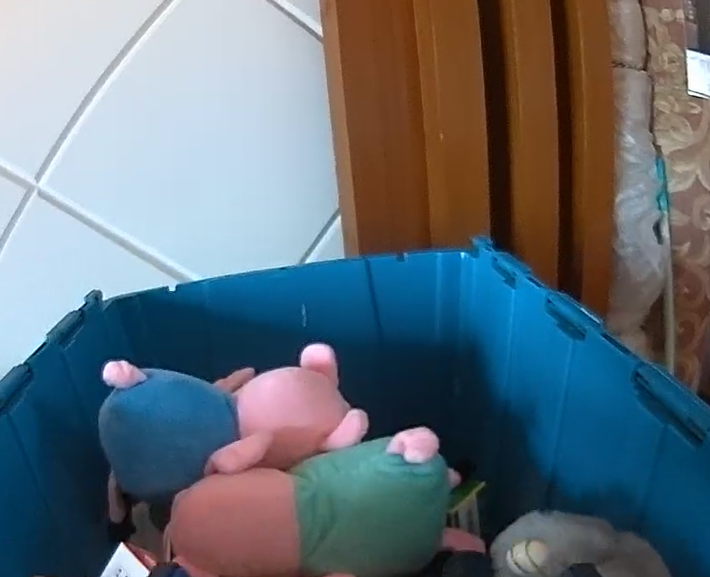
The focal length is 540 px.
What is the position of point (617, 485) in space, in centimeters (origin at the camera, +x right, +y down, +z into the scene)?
(13.9, 9.8, 24.5)

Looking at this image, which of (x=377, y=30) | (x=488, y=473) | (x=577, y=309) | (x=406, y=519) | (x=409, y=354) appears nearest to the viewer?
(x=406, y=519)

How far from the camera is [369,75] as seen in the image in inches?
27.55

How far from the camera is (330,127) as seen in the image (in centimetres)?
81.4

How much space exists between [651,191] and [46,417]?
1.000 metres

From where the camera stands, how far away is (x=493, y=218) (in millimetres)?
847

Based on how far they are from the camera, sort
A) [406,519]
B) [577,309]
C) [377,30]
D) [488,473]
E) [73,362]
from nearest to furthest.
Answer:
[406,519], [577,309], [73,362], [488,473], [377,30]

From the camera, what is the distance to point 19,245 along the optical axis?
0.663 meters

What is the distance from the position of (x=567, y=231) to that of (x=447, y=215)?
0.262 metres

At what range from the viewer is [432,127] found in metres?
0.739

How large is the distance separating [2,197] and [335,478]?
64.9cm

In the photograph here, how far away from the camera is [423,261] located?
52.9cm

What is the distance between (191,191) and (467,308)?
0.449m

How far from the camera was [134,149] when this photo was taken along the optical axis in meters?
0.706

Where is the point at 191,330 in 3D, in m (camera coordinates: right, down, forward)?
(-0.164, 0.038, 0.524)

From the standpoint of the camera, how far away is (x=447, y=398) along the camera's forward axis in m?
0.558

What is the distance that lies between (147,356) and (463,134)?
0.508 meters

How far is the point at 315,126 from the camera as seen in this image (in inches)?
31.66

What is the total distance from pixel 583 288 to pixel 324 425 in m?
0.715

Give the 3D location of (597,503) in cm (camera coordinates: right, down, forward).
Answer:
(13.8, 11.6, 26.4)

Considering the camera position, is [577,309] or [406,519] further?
[577,309]

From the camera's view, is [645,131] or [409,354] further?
[645,131]

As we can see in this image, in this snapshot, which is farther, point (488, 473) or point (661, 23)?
point (661, 23)
